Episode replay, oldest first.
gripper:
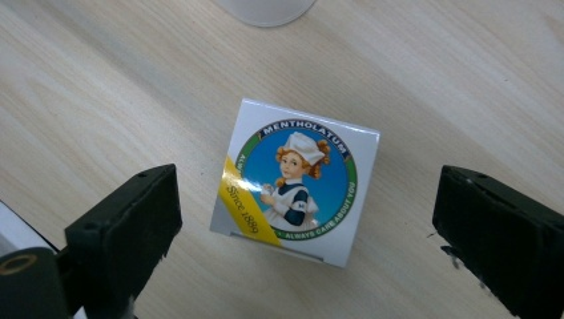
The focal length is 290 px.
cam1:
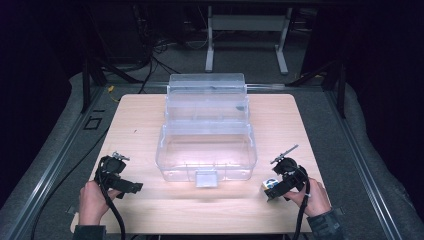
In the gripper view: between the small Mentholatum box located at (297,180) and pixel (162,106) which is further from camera That would be pixel (162,106).
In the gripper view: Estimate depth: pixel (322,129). Depth: 90 mm.
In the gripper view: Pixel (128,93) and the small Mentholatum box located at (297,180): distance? It comes to 122 mm.
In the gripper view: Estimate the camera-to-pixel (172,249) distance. Roughly 158 mm from the viewpoint.
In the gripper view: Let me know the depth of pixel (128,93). I'd estimate 160 mm.
